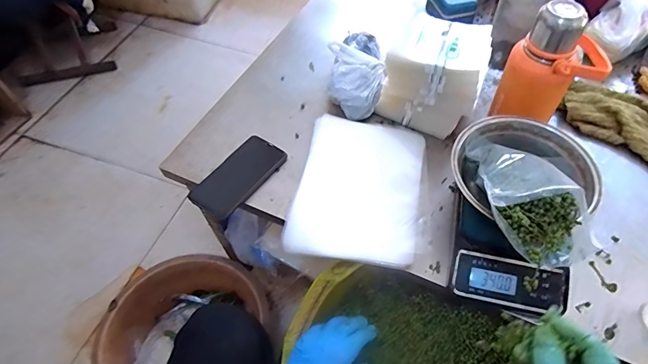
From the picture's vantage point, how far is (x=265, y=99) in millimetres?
739

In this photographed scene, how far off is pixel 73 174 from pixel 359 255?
0.979 metres

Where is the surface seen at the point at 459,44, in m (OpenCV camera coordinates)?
(0.205, -0.207, 0.598)

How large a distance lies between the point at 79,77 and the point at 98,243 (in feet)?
1.965

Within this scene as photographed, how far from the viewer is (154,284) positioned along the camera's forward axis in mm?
883

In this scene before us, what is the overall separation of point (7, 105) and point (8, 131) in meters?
0.076

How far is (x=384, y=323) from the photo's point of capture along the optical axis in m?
0.553

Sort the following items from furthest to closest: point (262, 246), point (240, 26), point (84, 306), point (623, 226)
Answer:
point (240, 26)
point (84, 306)
point (262, 246)
point (623, 226)

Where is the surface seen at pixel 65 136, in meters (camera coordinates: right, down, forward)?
(-0.757, -0.131, 1.267)

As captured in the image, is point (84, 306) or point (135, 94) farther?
point (135, 94)

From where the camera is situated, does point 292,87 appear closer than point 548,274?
No

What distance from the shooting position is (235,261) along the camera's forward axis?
0.912 meters

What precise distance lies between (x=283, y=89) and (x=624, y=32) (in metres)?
0.665

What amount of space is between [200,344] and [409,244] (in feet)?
0.994

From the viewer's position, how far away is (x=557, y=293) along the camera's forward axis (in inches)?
19.30

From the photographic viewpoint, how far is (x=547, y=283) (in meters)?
0.497

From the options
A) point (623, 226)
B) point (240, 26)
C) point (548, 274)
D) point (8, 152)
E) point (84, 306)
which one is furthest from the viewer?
point (240, 26)

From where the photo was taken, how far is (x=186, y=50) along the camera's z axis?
1.444 metres

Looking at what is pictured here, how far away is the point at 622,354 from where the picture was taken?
46.1 cm

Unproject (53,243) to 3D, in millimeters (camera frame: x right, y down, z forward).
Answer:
(-689, 161, 1094)

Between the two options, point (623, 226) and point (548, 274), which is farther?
point (623, 226)

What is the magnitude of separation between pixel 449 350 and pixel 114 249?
0.914 meters

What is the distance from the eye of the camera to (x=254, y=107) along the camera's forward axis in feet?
2.389
